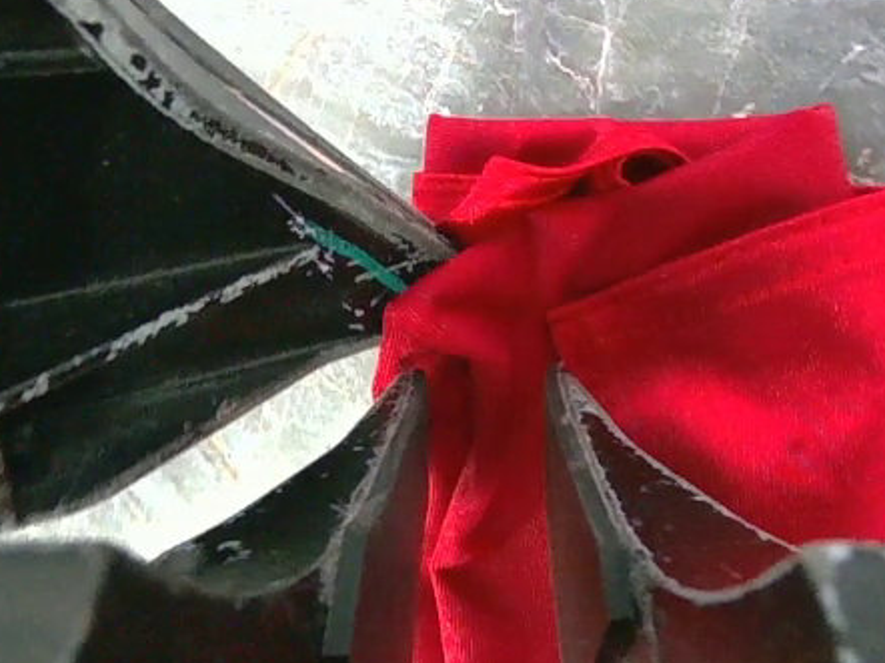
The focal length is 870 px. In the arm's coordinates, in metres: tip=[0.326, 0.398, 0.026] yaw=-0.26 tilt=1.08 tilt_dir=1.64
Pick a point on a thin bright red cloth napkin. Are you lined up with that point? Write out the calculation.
Thin bright red cloth napkin: at (677, 261)
Where the gripper would land if lowered vertically: (484, 390)
Error right in the image ≈ 0.035 m
Error up in the image ≈ 0.020 m
Image right, in the arm's axes = (cos(yaw), sin(yaw)) = (cos(-0.26), sin(-0.26)) = (0.966, -0.257)
Image up, in the arm's axes = (-sin(yaw), cos(yaw)) = (0.257, 0.966)
Move = error right × image right + error up × image up = 0.035 × (0.966, -0.257) + 0.020 × (0.257, 0.966) = (0.039, 0.010) m
Goal = tip + move = (0.326, 0.398) + (0.039, 0.010) = (0.365, 0.408) m
Length of the move = √(0.039² + 0.010²) = 0.040 m
Lined up (within 0.02 m)? 0.040 ≥ 0.02, so no
